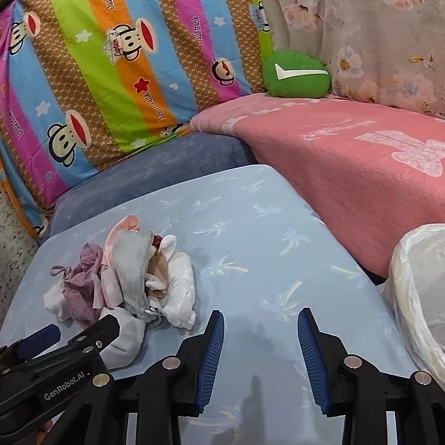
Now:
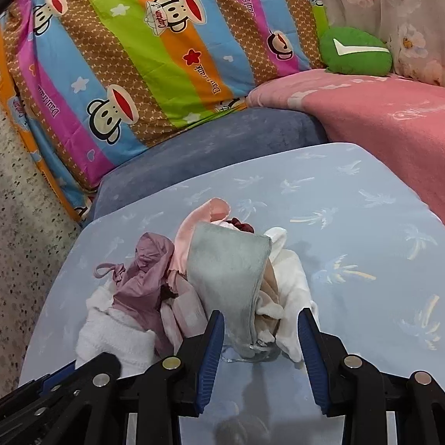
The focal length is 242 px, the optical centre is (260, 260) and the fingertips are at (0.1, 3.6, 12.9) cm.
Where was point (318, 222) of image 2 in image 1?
[213, 232]
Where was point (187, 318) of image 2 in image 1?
[107, 288]
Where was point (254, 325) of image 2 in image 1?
[145, 293]
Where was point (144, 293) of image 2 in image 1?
[84, 284]
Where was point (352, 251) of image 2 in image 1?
[235, 252]
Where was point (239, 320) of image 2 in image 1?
[134, 288]
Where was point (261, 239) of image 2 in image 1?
[147, 233]
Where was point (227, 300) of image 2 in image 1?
[129, 275]
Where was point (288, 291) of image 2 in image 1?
[176, 279]
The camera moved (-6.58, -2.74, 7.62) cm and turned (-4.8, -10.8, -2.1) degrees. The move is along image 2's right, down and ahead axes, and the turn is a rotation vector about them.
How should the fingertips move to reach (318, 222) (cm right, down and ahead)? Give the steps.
Match in image 1: (213, 232)
Lens distortion: small
Without the rotation = (213, 232) rotated by (4.8, 10.8, 2.1) degrees = (260, 211)
Parallax in x = 260 - 318 = -58 px
Pixels from centre = 260 - 260 = 0 px
Depth = (focal length × move right - pixels from centre × move ahead) / parallax = (242 × (-6.58) - 0 × 7.62) / (-58) = (-1592.36 - 0) / (-58) = -1592.36 / (-58) = 27.5 cm
Right of the camera ≈ 6.7 cm
Down from the camera ≈ -4.4 cm
From the fingertips = (right, down, depth) - fingertips = (6.7, -4.4, 27.5) - (0.1, 3.6, 12.9) = (6.6, -8.0, 14.6) cm
Would the fingertips close on that exact spot? no
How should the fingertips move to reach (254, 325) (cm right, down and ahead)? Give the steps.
Match in image 1: (145, 293)
Lens distortion: too large to triangulate
Estimated depth ≈ 15.3 cm
Right of the camera = (x - centre x) × depth / focal length = (254 - 260) × 15.3 / 242 = -0.4 cm
Down from the camera = (y - centre y) × depth / focal length = (325 - 260) × 15.3 / 242 = 4.1 cm
From the fingertips = (right, down, depth) - fingertips = (-0.4, 4.1, 15.3) - (0.1, 3.6, 12.9) = (-0.5, 0.5, 2.4) cm
Would the fingertips close on that exact spot? no
